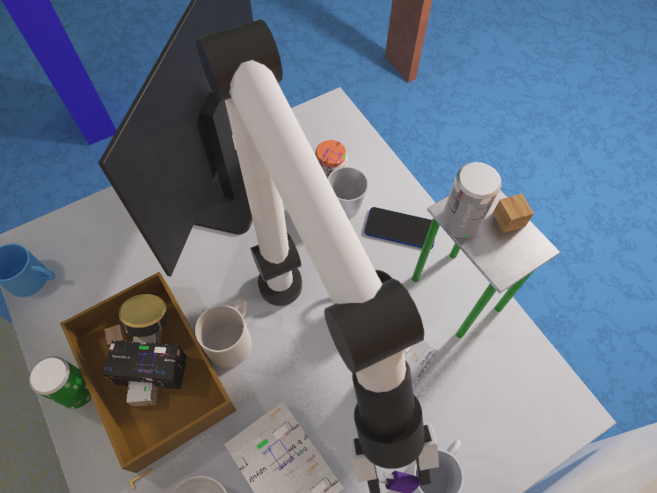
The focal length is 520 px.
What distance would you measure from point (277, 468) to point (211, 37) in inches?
27.29

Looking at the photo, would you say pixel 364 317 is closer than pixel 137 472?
Yes

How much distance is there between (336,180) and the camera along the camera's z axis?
1.153m

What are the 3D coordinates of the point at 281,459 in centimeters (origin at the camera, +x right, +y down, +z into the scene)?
(-8.2, 37.1, 90.0)

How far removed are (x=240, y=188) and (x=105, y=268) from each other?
34.0 centimetres

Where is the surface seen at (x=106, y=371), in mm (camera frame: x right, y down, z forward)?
(-397, 223, 932)

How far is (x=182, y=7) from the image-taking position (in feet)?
8.238

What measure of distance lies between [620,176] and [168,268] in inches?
72.81

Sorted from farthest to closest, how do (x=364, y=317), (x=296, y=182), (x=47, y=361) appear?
(x=47, y=361), (x=296, y=182), (x=364, y=317)

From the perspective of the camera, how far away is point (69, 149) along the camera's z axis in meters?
2.095

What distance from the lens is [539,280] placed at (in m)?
1.839

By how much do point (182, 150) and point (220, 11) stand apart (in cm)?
26.7

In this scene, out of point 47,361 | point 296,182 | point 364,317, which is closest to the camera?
point 364,317

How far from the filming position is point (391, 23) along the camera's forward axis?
218.9cm

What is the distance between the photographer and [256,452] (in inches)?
35.62

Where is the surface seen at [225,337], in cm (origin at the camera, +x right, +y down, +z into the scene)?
(-20.5, 18.2, 103.8)

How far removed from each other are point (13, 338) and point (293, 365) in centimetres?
85.9

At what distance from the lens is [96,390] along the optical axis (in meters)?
0.939

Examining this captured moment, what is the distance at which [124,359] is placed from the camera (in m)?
0.942

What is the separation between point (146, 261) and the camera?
3.678 ft

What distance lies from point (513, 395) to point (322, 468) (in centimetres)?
39.1
